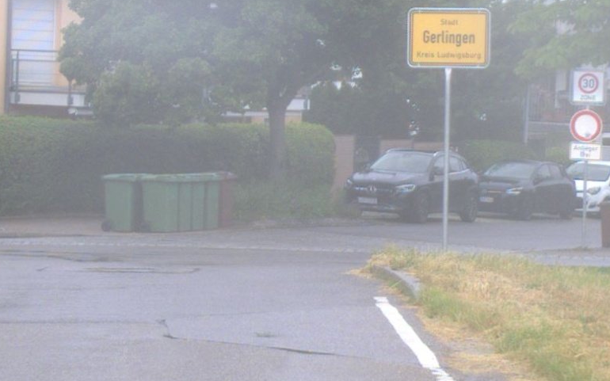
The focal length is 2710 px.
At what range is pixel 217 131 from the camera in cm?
5854

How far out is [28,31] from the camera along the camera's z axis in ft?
206

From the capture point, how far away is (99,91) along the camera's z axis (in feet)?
204

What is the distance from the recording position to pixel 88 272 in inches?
1011

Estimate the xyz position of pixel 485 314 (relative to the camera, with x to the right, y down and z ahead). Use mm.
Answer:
(1292, 877, 19482)

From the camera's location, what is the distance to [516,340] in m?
17.8

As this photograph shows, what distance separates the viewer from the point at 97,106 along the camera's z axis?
62264 millimetres

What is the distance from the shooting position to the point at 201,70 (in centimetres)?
5191

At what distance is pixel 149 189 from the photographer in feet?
165

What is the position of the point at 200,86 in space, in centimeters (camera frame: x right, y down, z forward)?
(-202, -198, 5230)

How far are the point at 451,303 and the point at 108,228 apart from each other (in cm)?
3012

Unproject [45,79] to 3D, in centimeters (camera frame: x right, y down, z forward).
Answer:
(-601, -255, 6281)

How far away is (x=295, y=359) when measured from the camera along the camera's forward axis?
16.5 meters
